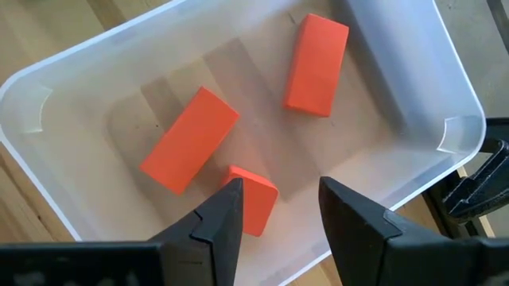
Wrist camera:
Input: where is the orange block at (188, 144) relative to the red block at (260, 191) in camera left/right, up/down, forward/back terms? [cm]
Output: 4.3 cm to the left, 2.8 cm up, 0.3 cm back
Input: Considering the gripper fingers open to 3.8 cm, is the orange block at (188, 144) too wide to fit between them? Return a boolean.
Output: False
